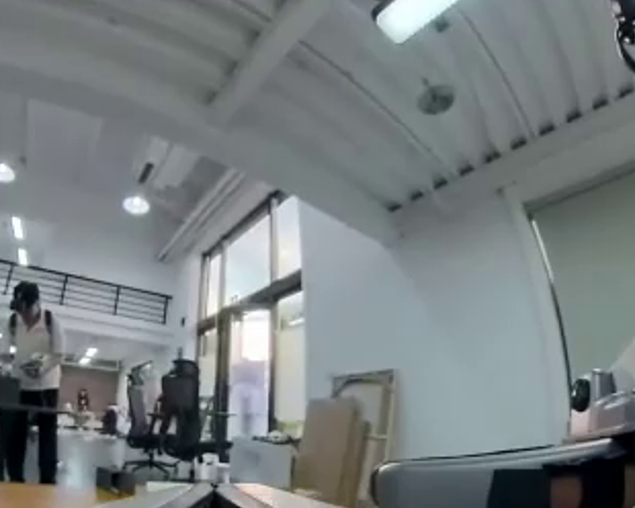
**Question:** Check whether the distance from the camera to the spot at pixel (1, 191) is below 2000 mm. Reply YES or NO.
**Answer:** NO

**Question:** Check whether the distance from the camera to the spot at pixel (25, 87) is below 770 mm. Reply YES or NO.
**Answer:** NO

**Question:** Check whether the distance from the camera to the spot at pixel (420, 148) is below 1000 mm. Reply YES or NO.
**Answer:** NO

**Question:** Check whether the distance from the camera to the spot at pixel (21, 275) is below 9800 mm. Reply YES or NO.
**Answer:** YES

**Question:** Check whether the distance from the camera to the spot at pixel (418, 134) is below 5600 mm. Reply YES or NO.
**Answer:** YES

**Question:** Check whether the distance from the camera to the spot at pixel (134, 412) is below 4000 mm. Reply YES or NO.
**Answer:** YES

